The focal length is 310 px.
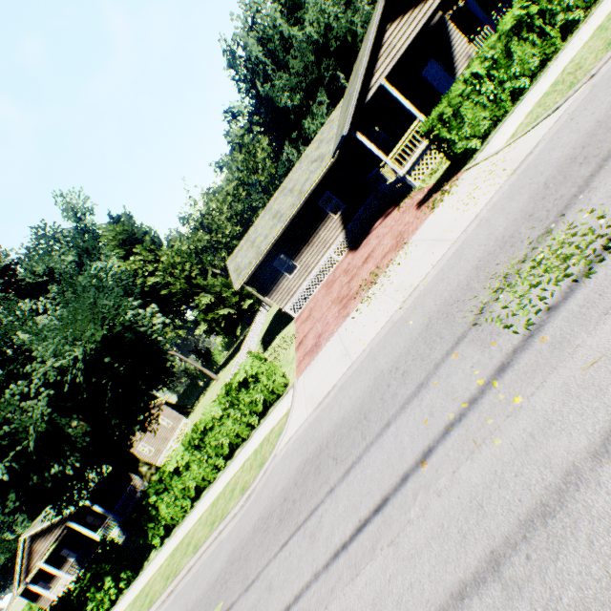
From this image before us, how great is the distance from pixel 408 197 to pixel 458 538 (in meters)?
15.1

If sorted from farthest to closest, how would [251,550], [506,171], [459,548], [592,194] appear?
[506,171]
[251,550]
[592,194]
[459,548]

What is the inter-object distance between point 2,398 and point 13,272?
145ft

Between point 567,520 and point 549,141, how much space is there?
7.94m

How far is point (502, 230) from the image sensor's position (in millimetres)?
6438

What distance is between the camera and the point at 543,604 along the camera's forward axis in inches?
98.9

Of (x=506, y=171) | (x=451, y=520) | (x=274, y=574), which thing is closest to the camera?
(x=451, y=520)

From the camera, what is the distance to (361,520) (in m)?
4.74

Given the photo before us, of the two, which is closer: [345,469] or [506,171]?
[345,469]

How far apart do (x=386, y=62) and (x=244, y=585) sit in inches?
769

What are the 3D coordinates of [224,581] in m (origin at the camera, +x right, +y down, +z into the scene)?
(-1.88, 6.46, 7.14)

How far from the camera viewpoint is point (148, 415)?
50.9 feet

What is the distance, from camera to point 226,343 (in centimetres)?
7125

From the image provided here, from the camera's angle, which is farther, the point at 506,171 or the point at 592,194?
the point at 506,171

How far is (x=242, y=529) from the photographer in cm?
809

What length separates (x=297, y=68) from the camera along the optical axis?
49.0m

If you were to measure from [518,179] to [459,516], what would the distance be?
7.29 m

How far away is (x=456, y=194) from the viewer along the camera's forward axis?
9.98 metres

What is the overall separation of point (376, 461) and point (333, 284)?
13129mm

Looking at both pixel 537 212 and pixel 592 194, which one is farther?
pixel 537 212

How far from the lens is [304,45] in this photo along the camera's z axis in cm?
4441

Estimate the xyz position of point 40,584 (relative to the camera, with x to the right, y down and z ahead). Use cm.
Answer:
(-2921, 3079, 3369)

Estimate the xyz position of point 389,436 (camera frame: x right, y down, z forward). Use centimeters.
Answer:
(149, 232, 539)
